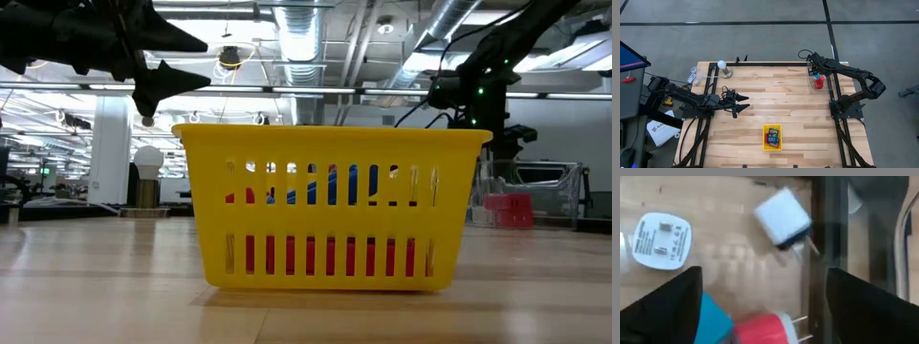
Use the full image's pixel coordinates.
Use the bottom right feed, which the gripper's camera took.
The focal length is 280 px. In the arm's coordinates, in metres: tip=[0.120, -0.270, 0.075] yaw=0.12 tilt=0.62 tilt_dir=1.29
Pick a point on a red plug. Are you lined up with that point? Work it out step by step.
Red plug: at (766, 341)
Going straight down, the gripper lands at: (722, 283)
Error right in the image ≈ 0.019 m
Error up in the image ≈ -0.033 m
Image right, in the arm's axes = (cos(yaw), sin(yaw)) = (cos(0.12), sin(0.12)) = (0.993, 0.120)
Image up, in the arm's axes = (-sin(yaw), cos(yaw)) = (-0.120, 0.993)
Move = error right · image right + error up · image up = 0.019 · (0.993, 0.120) + (-0.033) · (-0.120, 0.993) = (0.023, -0.030) m
Goal = tip + move = (0.120, -0.270) + (0.023, -0.030) = (0.143, -0.300) m
Length of the move = √(0.023² + (-0.030)²) = 0.038 m
Lined up (within 0.02 m)? 0.038 ≥ 0.02, so no
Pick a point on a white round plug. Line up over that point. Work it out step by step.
White round plug: at (660, 241)
Going straight down, the gripper lands at: (722, 283)
Error right in the image ≈ -0.042 m
Error up in the image ≈ 0.020 m
Image right, in the arm's axes = (cos(yaw), sin(yaw)) = (cos(0.12), sin(0.12)) = (0.993, 0.120)
Image up, in the arm's axes = (-sin(yaw), cos(yaw)) = (-0.120, 0.993)
Move = error right · image right + error up · image up = -0.042 · (0.993, 0.120) + 0.020 · (-0.120, 0.993) = (-0.044, 0.015) m
Goal = tip + move = (0.120, -0.270) + (-0.044, 0.015) = (0.076, -0.255) m
Length of the move = √((-0.044)² + 0.015²) = 0.046 m
Already lined up (within 0.02 m)? 0.046 ≥ 0.02, so no
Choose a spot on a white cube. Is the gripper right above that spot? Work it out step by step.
White cube: at (784, 217)
Going straight down, the gripper lands at: (722, 283)
Error right in the image ≈ 0.042 m
Error up in the image ≈ 0.047 m
Image right, in the arm's axes = (cos(yaw), sin(yaw)) = (cos(0.12), sin(0.12)) = (0.993, 0.120)
Image up, in the arm's axes = (-sin(yaw), cos(yaw)) = (-0.120, 0.993)
Move = error right · image right + error up · image up = 0.042 · (0.993, 0.120) + 0.047 · (-0.120, 0.993) = (0.036, 0.052) m
Goal = tip + move = (0.120, -0.270) + (0.036, 0.052) = (0.156, -0.218) m
Length of the move = √(0.036² + 0.052²) = 0.063 m
Lined up (within 0.02 m)? 0.063 ≥ 0.02, so no
